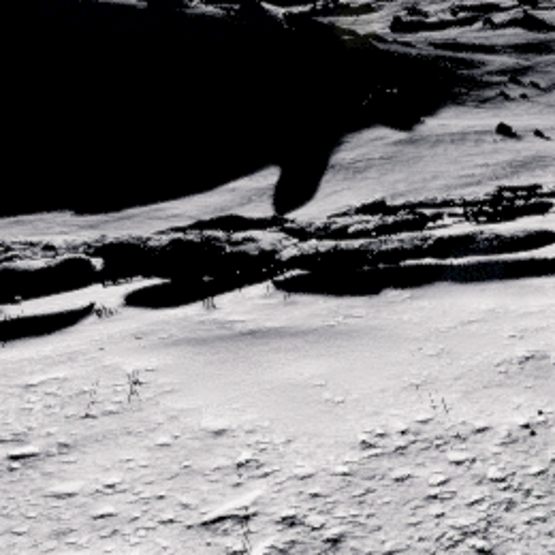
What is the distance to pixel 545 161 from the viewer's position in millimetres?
50164

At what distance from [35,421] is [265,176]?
60.5m

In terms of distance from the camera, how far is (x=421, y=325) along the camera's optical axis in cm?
369

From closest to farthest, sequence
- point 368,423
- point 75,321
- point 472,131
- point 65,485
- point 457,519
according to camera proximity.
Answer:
point 457,519 < point 65,485 < point 368,423 < point 75,321 < point 472,131

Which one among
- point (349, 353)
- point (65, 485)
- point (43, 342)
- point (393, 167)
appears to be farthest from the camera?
point (393, 167)

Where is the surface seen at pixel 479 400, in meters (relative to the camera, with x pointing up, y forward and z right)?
(-0.45, 2.63, 0.77)

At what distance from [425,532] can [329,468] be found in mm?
441

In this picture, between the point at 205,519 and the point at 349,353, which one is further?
the point at 349,353

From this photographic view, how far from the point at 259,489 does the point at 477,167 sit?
52050 mm

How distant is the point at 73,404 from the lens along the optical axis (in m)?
3.09

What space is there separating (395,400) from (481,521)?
0.82 meters

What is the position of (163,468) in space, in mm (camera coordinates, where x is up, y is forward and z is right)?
(-565, 2417, -325)

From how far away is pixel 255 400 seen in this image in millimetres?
2872

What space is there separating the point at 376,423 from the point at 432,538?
2.23 feet

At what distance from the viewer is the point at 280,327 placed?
13.0 ft

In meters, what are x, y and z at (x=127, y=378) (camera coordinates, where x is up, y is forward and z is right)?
(-0.41, 3.35, -0.62)

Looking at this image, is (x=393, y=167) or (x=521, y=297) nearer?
(x=521, y=297)

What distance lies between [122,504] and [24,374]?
1.55 metres

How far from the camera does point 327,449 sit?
7.89 feet

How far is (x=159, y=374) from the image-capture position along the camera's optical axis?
3.36 m

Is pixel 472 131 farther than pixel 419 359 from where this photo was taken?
Yes

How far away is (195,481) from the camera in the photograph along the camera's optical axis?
231cm

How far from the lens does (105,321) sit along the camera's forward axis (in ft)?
15.6
